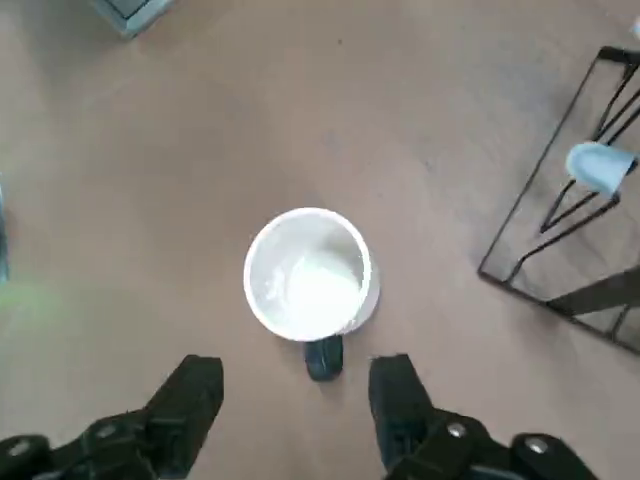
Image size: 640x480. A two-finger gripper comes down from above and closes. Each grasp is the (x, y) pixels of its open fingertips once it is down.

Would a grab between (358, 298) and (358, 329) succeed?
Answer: No

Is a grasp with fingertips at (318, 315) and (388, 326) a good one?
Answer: No

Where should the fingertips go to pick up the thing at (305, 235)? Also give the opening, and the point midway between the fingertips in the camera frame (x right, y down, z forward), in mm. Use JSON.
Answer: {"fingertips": [[329, 299], [384, 332]], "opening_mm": 48, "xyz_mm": [24, 53, 287]}

